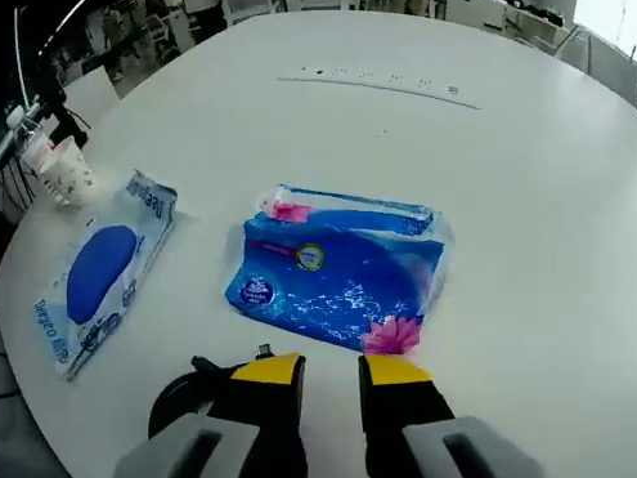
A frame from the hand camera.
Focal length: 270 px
distance camera to the blue tissue pack at column 341, row 268 (cm):
17.6
depth to point column 444, row 9 (cm):
176.9
farther object (the white table at column 543, row 200 | point column 111, row 143):
point column 111, row 143
the white table at column 543, row 200 to the blue tissue pack at column 341, row 268 dist (cm):
21.1
estimated depth of point column 373, row 190 (cm):
22.0
point column 461, row 333 / point column 112, row 227 distance (cm):
31.9
farther of point column 209, row 400 and point column 112, row 227:
point column 112, row 227
estimated 3D distance, point column 373, row 190 to point column 444, row 9 (cm):
298.4
